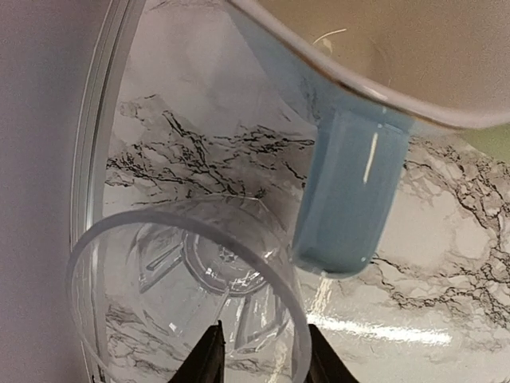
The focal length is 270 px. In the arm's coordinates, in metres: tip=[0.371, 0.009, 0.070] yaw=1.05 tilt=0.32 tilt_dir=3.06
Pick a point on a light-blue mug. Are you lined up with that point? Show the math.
Light-blue mug: pixel (350, 199)
Going straight down, the gripper lands at: (278, 270)
Gap right in the picture: about 0.022 m
Gap up in the picture: about 0.058 m
Picture right, in the arm's axes = (cos(yaw), sin(yaw)) = (cos(1.05), sin(1.05)) = (0.498, 0.867)
Picture up, in the arm's axes = (-sin(yaw), cos(yaw)) = (-0.867, 0.498)
Move = gap right * picture right + gap up * picture up = 0.022 * (0.498, 0.867) + 0.058 * (-0.867, 0.498) = (-0.039, 0.048) m
New position = tip + move = (0.371, 0.009) + (-0.039, 0.048) = (0.332, 0.057) m
Length of the move = sqrt((-0.039)^2 + 0.048^2) = 0.062 m
Lined up (within 0.02 m)? 0.062 >= 0.02, so no
